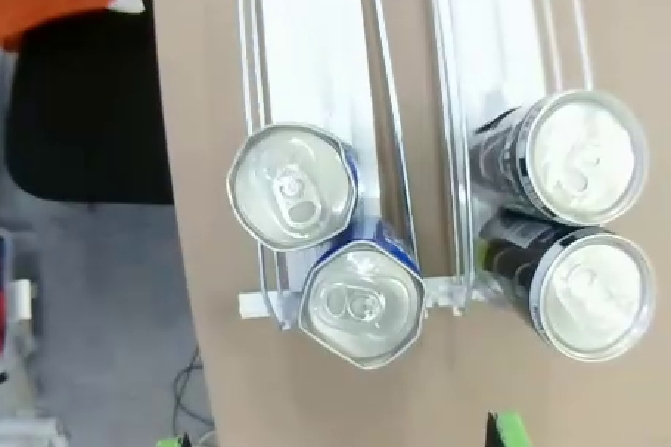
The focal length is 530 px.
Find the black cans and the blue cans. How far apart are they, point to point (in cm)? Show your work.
Black cans: at (590, 292), depth ~ 20.1 cm
Blue cans: at (362, 298), depth ~ 21.4 cm
Offset in the image plane ~ 9.4 cm
Depth offset = 21.4 - 20.1 = 1.3 cm
Straight-line distance = sqrt(offset in the image plane**2 + depth offset**2) = sqrt(9.4**2 + 1.3**2) = 9.5 cm
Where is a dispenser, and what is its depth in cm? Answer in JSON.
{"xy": [317, 42], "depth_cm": 32.3}
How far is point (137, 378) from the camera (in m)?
1.39
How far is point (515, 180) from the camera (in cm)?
21.6
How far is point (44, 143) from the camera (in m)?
0.85
